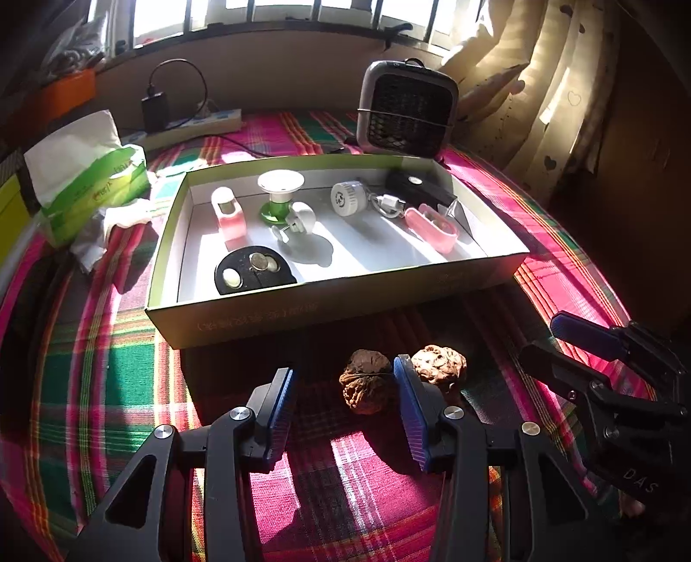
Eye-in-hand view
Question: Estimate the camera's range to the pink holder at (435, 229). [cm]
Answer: 19.0 cm

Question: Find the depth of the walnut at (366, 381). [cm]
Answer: 10.3 cm

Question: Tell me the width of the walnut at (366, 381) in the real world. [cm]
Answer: 2.2 cm

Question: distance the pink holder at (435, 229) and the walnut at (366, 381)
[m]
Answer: 0.135 m

